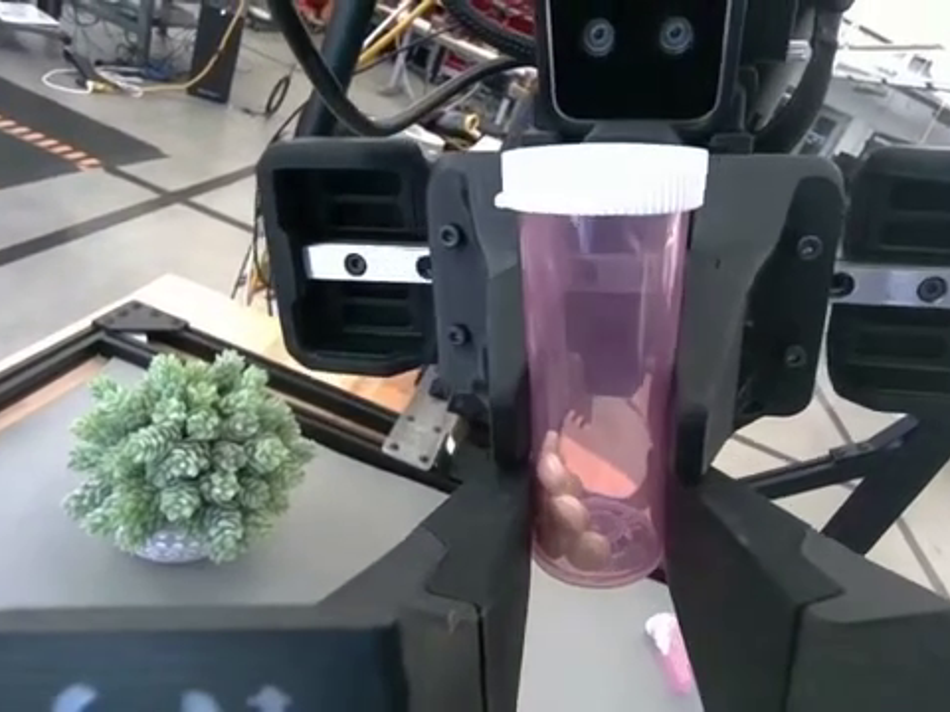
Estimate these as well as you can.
Prompt: How long would the white cap seen at (565,178) be if I held it up to a ruler?
Response: Roughly 2.7 centimeters.

Prompt: i need the depth for the small green plant seen at (190,453)
Response: Roughly 38.2 centimeters.

